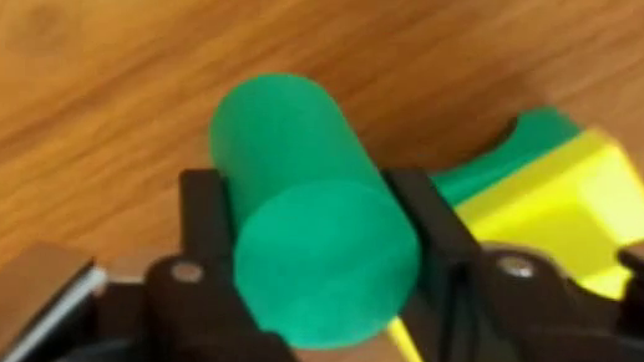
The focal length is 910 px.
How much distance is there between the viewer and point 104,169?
0.792ft

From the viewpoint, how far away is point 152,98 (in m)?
0.237

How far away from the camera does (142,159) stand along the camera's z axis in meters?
0.242

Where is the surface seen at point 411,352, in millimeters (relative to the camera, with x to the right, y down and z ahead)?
(20, 40, 225)

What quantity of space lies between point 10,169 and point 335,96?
0.294 ft

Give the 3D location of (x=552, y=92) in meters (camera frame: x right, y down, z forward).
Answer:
(0.057, -0.023, 0.246)

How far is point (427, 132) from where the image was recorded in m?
0.247

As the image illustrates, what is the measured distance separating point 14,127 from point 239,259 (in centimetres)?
11.6

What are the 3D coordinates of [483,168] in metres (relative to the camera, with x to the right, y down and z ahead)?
(0.038, -0.003, 0.230)

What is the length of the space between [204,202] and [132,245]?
0.347ft

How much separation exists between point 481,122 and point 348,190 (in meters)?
0.107

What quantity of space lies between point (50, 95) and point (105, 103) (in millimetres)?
15

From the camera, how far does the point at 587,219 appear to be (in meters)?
0.211

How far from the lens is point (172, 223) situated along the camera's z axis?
0.248 meters

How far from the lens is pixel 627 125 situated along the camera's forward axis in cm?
25.1

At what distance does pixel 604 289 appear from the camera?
0.206 metres

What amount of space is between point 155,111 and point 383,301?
0.108m

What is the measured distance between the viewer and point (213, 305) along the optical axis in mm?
117
